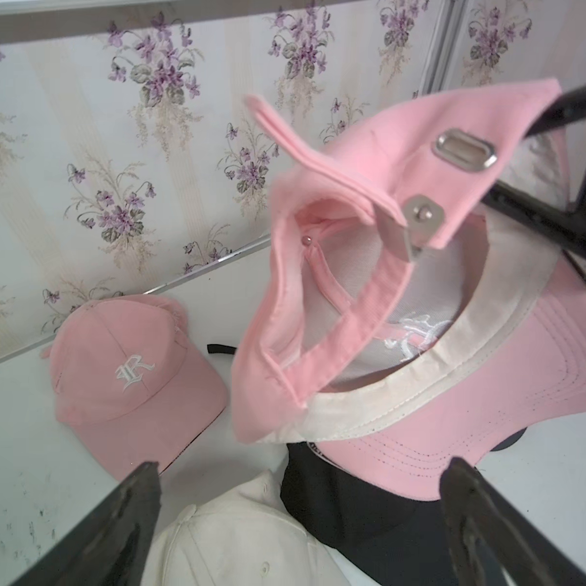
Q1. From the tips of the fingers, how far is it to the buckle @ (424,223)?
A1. 8.8 cm

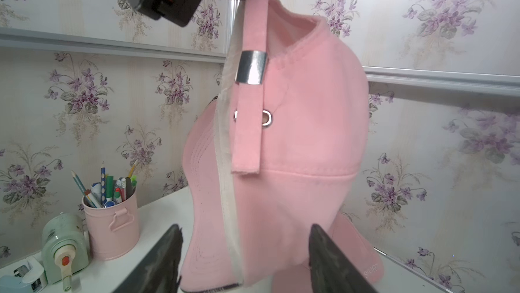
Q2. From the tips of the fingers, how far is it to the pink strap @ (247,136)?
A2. 5.1 cm

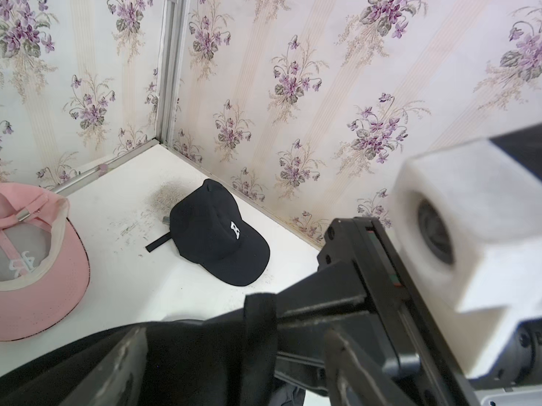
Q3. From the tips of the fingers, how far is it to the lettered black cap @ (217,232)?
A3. 40.7 cm

